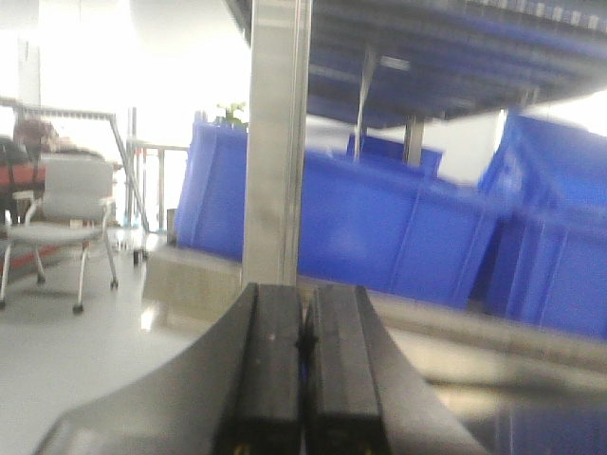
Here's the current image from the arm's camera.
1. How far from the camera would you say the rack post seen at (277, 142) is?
approximately 53.4cm
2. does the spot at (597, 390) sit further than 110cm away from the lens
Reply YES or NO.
NO
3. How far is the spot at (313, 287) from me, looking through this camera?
approximately 58.7cm
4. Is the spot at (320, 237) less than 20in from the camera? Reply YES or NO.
NO
